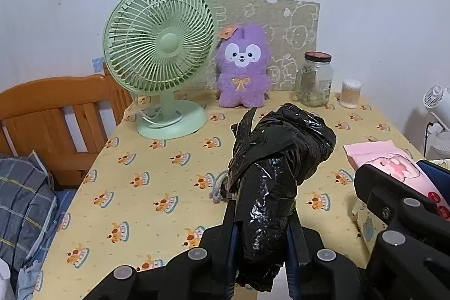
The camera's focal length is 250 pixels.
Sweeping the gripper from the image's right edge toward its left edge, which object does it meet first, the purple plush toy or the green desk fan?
The purple plush toy
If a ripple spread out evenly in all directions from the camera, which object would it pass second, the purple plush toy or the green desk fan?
The purple plush toy
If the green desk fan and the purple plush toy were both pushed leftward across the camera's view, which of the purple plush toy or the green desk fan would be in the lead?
The green desk fan
